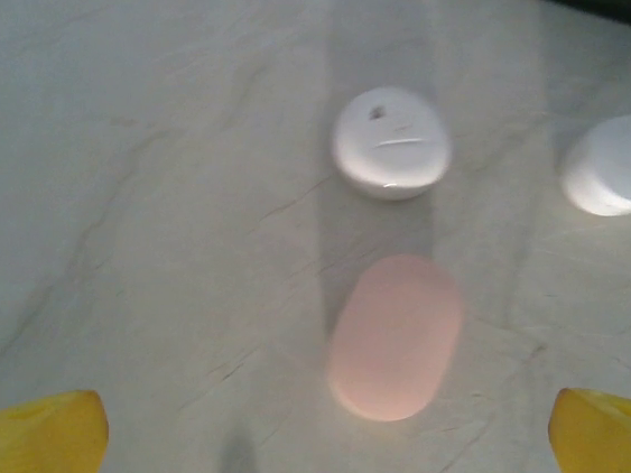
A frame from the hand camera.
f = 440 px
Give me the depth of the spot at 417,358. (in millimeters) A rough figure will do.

150 mm

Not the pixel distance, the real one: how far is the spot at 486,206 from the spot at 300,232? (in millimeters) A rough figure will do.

85 mm

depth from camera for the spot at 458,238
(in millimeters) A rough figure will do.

191 mm

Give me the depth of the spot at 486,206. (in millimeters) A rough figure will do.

196 mm

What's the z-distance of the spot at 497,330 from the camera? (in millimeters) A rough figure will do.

180 mm

